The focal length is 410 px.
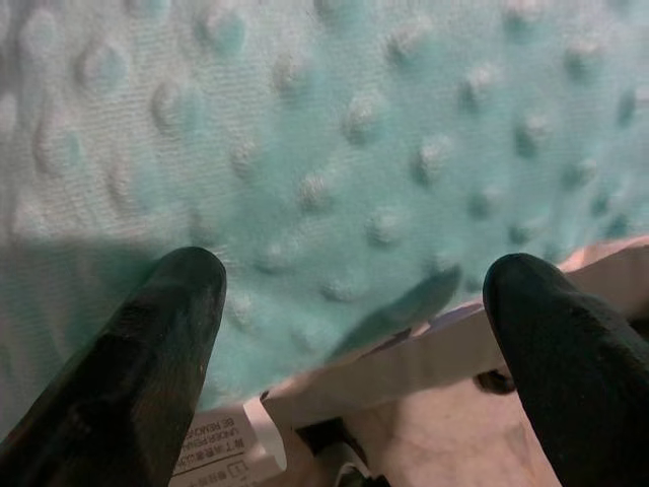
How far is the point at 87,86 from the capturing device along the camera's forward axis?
89 millimetres

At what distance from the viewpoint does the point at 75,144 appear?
0.091m

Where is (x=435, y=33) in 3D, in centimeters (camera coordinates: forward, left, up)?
(8.9, -2.3, 4.5)

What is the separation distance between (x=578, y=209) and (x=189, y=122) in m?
0.106

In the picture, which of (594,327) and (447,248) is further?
(447,248)

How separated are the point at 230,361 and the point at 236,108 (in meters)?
0.070

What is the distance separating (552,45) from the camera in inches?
3.78

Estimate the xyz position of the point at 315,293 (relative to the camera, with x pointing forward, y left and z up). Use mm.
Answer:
(112, 3, -14)

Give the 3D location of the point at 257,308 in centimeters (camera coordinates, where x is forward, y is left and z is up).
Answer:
(11.2, 1.9, -1.8)

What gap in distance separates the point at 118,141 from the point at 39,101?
2.0 centimetres

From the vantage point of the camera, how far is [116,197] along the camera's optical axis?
93 mm

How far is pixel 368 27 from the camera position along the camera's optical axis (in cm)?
8.7

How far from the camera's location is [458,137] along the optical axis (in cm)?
9.9

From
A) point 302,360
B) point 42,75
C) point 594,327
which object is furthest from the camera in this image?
point 302,360

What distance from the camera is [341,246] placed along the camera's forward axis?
0.106m

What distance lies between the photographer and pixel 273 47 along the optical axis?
0.087m

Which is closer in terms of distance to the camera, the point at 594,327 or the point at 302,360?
the point at 594,327

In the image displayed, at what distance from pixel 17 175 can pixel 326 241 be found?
0.238 feet

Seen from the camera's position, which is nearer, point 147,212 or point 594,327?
point 594,327

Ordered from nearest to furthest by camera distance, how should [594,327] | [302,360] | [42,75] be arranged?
[594,327] < [42,75] < [302,360]

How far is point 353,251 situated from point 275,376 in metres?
0.047

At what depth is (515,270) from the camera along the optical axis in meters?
0.096

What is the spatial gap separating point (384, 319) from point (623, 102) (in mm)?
84
